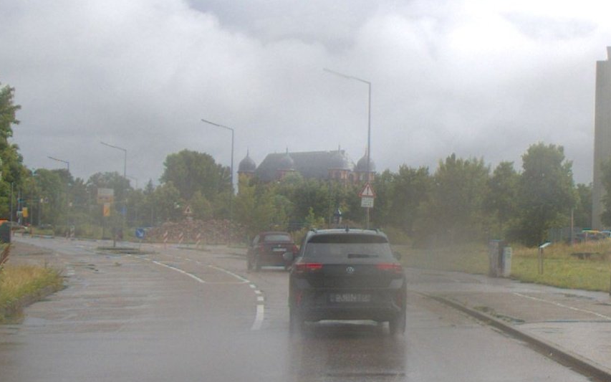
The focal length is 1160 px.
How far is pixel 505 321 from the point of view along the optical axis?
63.1ft

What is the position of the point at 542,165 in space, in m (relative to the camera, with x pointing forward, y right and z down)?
(71.46, 14.80, -1.56)

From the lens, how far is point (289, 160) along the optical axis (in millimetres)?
56331

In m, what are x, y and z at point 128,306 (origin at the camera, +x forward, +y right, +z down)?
(24.90, -3.71, 2.33)

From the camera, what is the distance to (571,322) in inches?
712

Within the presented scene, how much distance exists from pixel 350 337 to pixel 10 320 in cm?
791

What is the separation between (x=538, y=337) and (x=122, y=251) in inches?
2063

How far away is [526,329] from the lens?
17204 millimetres

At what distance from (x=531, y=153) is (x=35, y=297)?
4927 cm

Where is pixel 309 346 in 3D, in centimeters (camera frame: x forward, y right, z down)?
(1646, 6, 211)

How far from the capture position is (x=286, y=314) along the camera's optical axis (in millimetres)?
16454

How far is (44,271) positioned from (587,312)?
16473 millimetres

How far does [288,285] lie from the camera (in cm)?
1642

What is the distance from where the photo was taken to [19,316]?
24.6 meters

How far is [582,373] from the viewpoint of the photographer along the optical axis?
12.6 m

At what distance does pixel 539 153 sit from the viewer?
7160 cm

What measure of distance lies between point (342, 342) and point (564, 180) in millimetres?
57337
